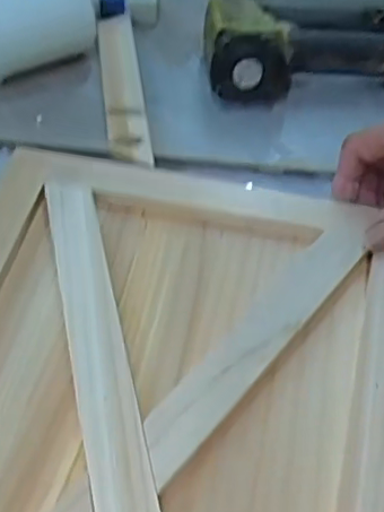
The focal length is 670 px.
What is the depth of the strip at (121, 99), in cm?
49.0
